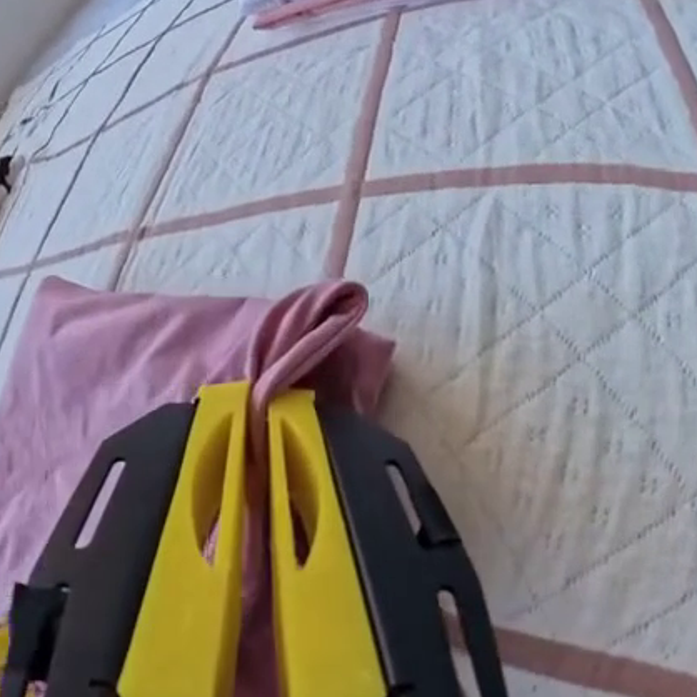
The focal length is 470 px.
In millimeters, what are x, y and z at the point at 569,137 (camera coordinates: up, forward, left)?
(118, 236, -122)

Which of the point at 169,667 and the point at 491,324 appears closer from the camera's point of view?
the point at 169,667

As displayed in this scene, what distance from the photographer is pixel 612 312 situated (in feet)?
0.616

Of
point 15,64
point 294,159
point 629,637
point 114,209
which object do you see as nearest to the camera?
point 629,637

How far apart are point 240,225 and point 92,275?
0.554 ft

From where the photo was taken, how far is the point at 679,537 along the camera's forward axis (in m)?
0.140

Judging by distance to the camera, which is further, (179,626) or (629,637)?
(629,637)

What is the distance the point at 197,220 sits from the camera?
1.117 ft

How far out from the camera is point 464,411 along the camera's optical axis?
0.641 feet

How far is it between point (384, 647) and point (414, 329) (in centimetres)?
17.2

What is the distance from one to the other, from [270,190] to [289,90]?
0.395 ft

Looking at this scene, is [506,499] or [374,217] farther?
[374,217]

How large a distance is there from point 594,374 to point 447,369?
0.063m

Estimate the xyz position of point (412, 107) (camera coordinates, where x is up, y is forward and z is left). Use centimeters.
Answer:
(15.9, 29.5, -4.6)

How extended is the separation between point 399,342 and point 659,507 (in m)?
0.131

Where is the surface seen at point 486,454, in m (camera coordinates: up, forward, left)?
(-0.041, 0.184, -0.057)

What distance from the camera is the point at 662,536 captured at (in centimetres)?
14.3

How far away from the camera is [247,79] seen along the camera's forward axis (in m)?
0.411

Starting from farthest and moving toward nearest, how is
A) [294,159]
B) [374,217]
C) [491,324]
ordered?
[294,159], [374,217], [491,324]

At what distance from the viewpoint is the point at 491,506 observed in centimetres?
17.4

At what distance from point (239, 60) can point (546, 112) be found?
13.01 inches

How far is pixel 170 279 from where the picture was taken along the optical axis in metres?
0.324

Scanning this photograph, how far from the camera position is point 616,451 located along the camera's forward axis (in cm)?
16.4
